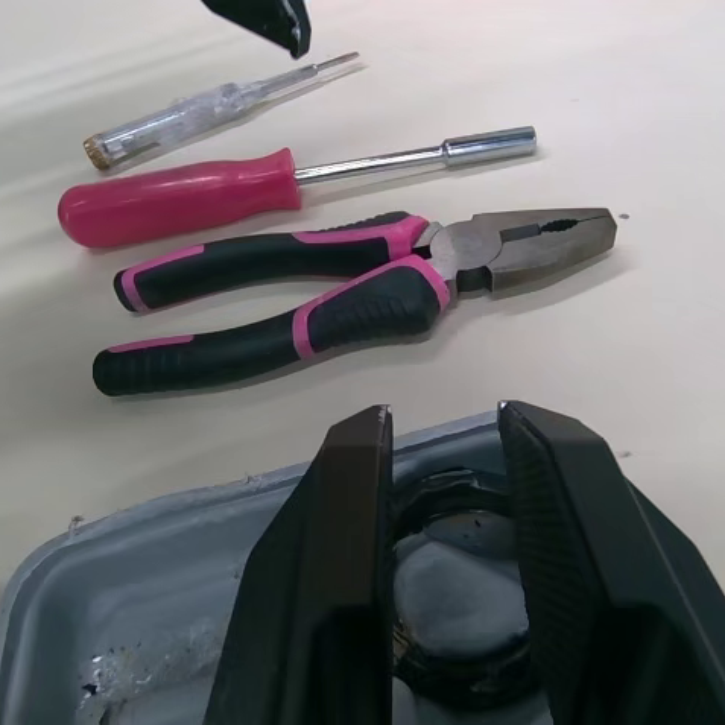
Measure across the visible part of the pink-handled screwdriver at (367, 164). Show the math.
Real span: about 17.8 cm
Endpoints: (61, 223), (534, 133)
Span in the image = sqrt((534 - 61)^2 + (223 - 133)^2) = 481 px
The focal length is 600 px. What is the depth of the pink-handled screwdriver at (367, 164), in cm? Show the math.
Distance from the camera = focal length * real span / span in the image = 600 * 17.8 / 481 = 22.2 cm
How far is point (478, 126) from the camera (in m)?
0.250
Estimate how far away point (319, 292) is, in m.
0.197
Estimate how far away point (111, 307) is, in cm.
21.1
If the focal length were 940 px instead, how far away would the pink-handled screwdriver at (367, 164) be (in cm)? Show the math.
Distance from the camera = focal length * real span / span in the image = 940 * 17.8 / 481 = 34.8 cm
